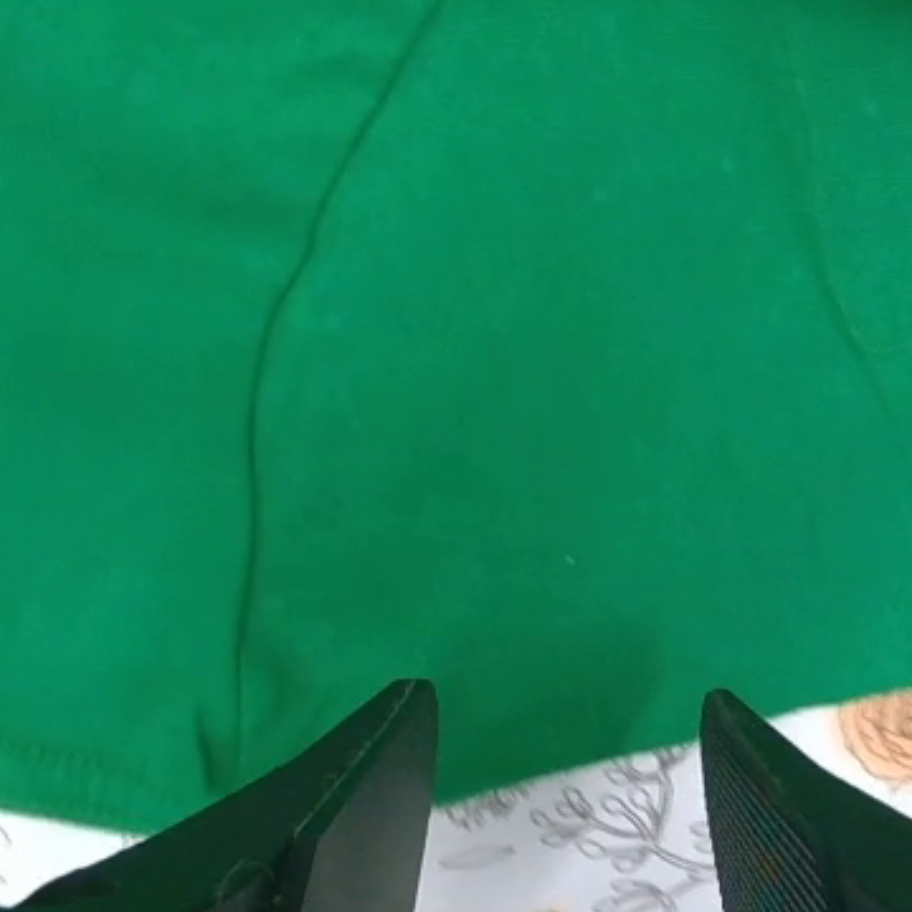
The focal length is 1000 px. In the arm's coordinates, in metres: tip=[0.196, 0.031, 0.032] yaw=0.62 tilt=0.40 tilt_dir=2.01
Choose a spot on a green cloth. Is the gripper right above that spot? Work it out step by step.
Green cloth: pixel (581, 348)
Where the gripper would land: (553, 634)
Error right in the image: about 0.005 m
Error up in the image: about 0.048 m
Image right, in the arm's axes = (cos(yaw), sin(yaw)) = (cos(0.62), sin(0.62)) = (0.814, 0.581)
Image up, in the arm's axes = (-sin(yaw), cos(yaw)) = (-0.581, 0.814)
Move = error right * image right + error up * image up = 0.005 * (0.814, 0.581) + 0.048 * (-0.581, 0.814) = (-0.024, 0.042) m
Goal = tip + move = (0.196, 0.031) + (-0.024, 0.042) = (0.172, 0.073) m
Length of the move = sqrt((-0.024)^2 + 0.042^2) = 0.048 m
Lined up (within 0.02 m)? 0.048 >= 0.02, so no
